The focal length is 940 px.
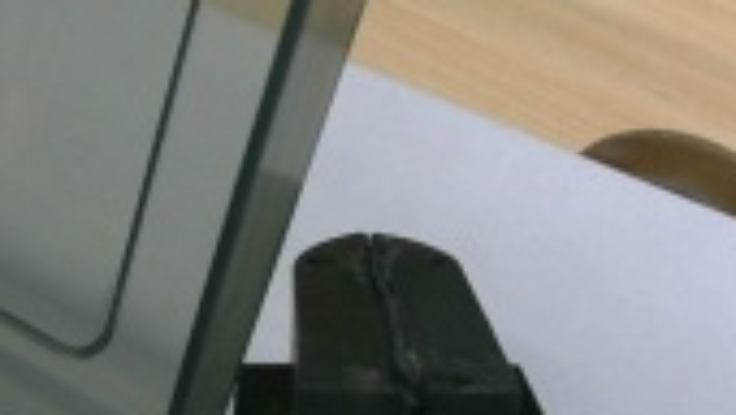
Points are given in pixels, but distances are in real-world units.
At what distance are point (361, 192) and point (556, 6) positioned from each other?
9.1cm

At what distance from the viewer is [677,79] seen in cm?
21.5

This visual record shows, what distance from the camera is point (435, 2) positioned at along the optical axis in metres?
0.223

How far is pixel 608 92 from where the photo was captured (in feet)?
0.693

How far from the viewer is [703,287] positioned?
0.499 ft

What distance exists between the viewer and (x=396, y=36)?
215 millimetres

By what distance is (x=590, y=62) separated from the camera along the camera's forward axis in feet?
0.708

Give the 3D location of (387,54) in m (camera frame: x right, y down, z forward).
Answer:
(0.004, -0.034, 0.212)

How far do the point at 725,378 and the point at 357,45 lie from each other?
0.353ft

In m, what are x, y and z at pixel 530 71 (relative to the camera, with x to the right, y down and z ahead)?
(0.035, -0.030, 0.213)

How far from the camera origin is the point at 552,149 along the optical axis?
0.166 meters

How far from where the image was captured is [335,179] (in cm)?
16.0

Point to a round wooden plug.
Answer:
(694, 183)
